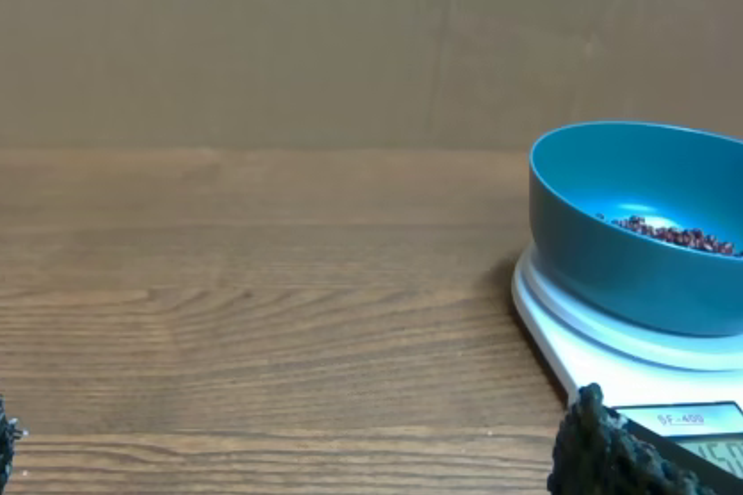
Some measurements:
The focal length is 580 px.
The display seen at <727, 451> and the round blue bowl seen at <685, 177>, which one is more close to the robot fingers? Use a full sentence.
Between the display seen at <727, 451> and the round blue bowl seen at <685, 177>, the end effector is closest to the display.
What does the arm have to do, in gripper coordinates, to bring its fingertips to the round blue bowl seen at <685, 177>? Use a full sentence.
In the end effector's own frame, reaching the round blue bowl seen at <685, 177> takes a move of 0.266 m right, 0.072 m down and 0.294 m forward.
